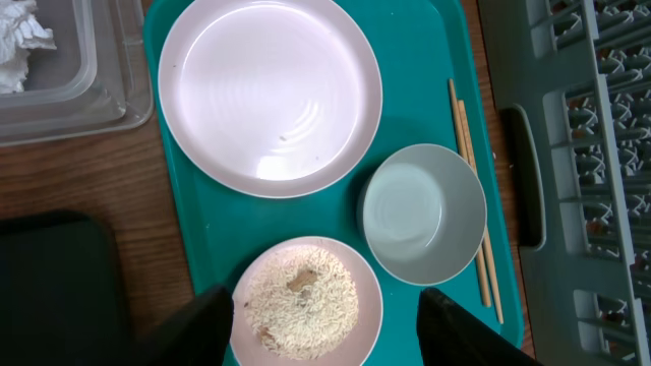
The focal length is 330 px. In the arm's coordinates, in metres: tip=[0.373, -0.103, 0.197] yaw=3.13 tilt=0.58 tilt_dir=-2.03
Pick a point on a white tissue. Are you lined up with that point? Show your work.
White tissue: at (23, 35)
Spot straight below the gripper: (262, 236)
Offset right in the image ≈ -0.163 m
Offset up in the image ≈ 0.138 m
Image right, in the arm's axes = (cos(yaw), sin(yaw)) = (cos(3.13), sin(3.13)) = (-1.000, 0.012)
Image up, in the arm's axes = (-sin(yaw), cos(yaw)) = (-0.012, -1.000)
Move = offset right × image right + offset up × image up = -0.163 × (-1.000, 0.012) + 0.138 × (-0.012, -1.000) = (0.161, -0.140) m
Goal = tip + move = (0.373, -0.103) + (0.161, -0.140) = (0.534, -0.243) m
Length of the move = √(0.161² + (-0.140)²) = 0.213 m
Lined up (within 0.02 m)? 0.213 ≥ 0.02, so no
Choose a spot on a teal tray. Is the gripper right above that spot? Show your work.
Teal tray: at (234, 223)
Spot straight below the gripper: (262, 236)
Offset right in the image ≈ -0.024 m
Offset up in the image ≈ 0.011 m
Image right, in the arm's axes = (cos(yaw), sin(yaw)) = (cos(3.13), sin(3.13)) = (-1.000, 0.012)
Image up, in the arm's axes = (-sin(yaw), cos(yaw)) = (-0.012, -1.000)
Move = offset right × image right + offset up × image up = -0.024 × (-1.000, 0.012) + 0.011 × (-0.012, -1.000) = (0.024, -0.011) m
Goal = tip + move = (0.373, -0.103) + (0.024, -0.011) = (0.397, -0.114) m
Length of the move = √(0.024² + (-0.011)²) = 0.026 m
Lined up (within 0.02 m)? 0.026 ≥ 0.02, so no
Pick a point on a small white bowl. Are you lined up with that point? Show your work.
Small white bowl: at (421, 212)
Spot straight below the gripper: (262, 236)
Offset right in the image ≈ 0.154 m
Offset up in the image ≈ 0.021 m
Image right, in the arm's axes = (cos(yaw), sin(yaw)) = (cos(3.13), sin(3.13)) = (-1.000, 0.012)
Image up, in the arm's axes = (-sin(yaw), cos(yaw)) = (-0.012, -1.000)
Move = offset right × image right + offset up × image up = 0.154 × (-1.000, 0.012) + 0.021 × (-0.012, -1.000) = (-0.154, -0.019) m
Goal = tip + move = (0.373, -0.103) + (-0.154, -0.019) = (0.219, -0.122) m
Length of the move = √((-0.154)² + (-0.019)²) = 0.155 m
Lined up (within 0.02 m)? 0.155 ≥ 0.02, so no
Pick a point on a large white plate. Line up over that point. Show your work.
Large white plate: at (270, 82)
Spot straight below the gripper: (262, 236)
Offset right in the image ≈ 0.002 m
Offset up in the image ≈ 0.134 m
Image right, in the arm's axes = (cos(yaw), sin(yaw)) = (cos(3.13), sin(3.13)) = (-1.000, 0.012)
Image up, in the arm's axes = (-sin(yaw), cos(yaw)) = (-0.012, -1.000)
Move = offset right × image right + offset up × image up = 0.002 × (-1.000, 0.012) + 0.134 × (-0.012, -1.000) = (-0.004, -0.134) m
Goal = tip + move = (0.373, -0.103) + (-0.004, -0.134) = (0.369, -0.237) m
Length of the move = √((-0.004)² + (-0.134)²) = 0.134 m
Lined up before moving (within 0.02 m)? 0.134 ≥ 0.02, so no
